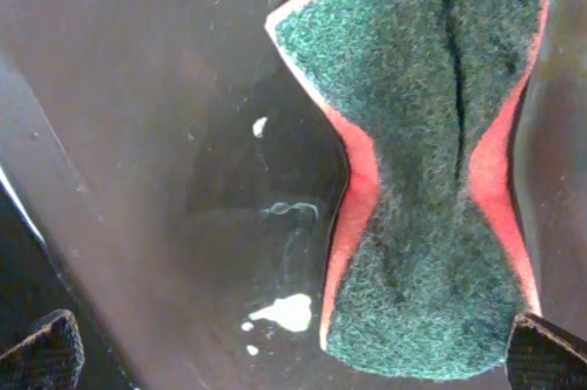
Need to know: does aligning with the sponge require a leftward move of the jaws?
No.
The sponge — how far ahead of the fingertips along the approach axis? Give it in centimetres. Number only.
1.1
Need the vertical delta between the gripper's pointing axis and the sponge in tool coordinates. Give it in centimetres.
up 6.0
